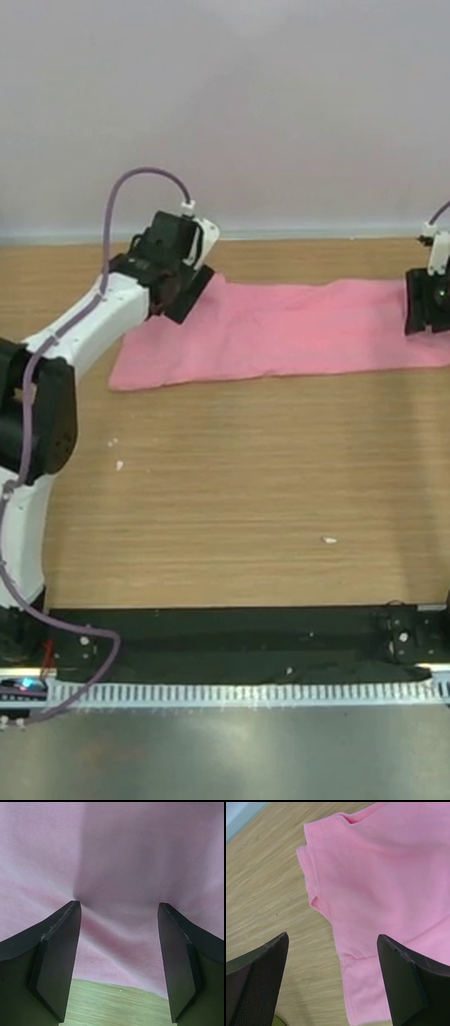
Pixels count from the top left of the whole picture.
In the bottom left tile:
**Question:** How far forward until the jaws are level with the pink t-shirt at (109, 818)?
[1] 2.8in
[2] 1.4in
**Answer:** [2]

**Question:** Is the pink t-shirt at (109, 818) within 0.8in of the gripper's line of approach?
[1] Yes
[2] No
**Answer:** [2]

